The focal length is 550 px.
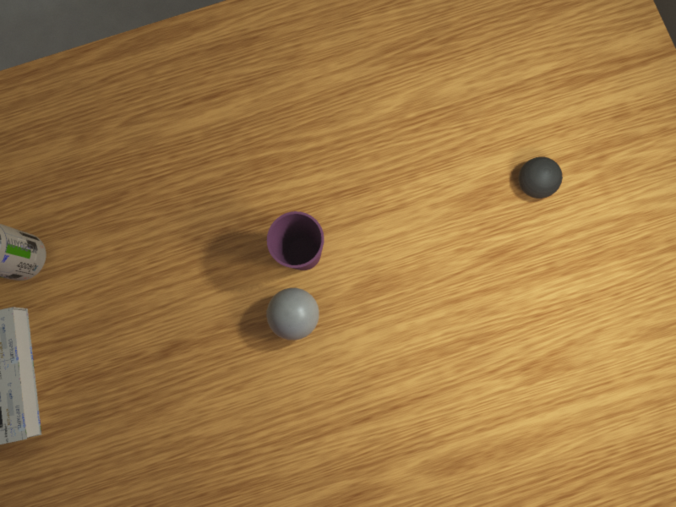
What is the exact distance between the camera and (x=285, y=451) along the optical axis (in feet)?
2.31

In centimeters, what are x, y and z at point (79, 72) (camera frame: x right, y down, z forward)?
(-37.7, -26.4, 80.0)

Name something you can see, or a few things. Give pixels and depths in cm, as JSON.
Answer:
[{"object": "ball", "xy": [540, 177], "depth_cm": 69.7}, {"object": "cup", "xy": [296, 240], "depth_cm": 74.4}]

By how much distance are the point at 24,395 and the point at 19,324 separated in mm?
92

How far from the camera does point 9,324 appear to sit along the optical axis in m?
0.71

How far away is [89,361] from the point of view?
2.400 feet

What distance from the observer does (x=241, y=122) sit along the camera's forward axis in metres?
0.78

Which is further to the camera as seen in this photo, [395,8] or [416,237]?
[395,8]

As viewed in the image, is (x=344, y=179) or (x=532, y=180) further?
(x=344, y=179)

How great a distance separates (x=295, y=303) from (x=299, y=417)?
0.511 feet

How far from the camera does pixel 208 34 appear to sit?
0.80m

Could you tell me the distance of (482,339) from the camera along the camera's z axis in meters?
0.72

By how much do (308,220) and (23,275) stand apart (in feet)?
1.29

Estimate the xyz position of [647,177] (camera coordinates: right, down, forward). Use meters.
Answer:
(0.420, -0.104, 0.745)

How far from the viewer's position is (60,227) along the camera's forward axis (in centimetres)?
76.3

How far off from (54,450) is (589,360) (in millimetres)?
704

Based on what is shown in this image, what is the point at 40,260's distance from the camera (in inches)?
29.07

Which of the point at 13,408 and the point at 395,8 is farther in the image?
the point at 395,8
